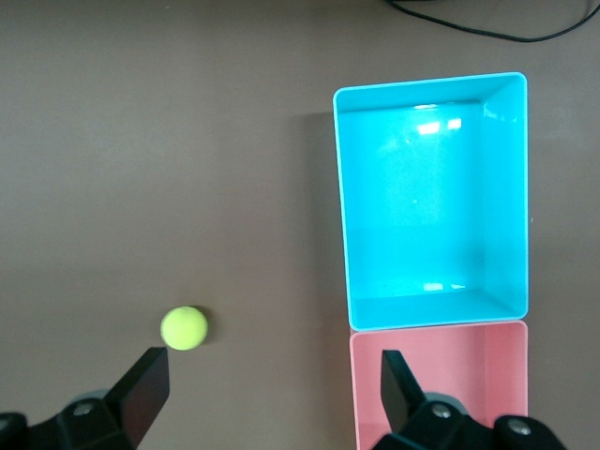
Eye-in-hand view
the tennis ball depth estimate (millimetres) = 559
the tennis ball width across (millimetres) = 73
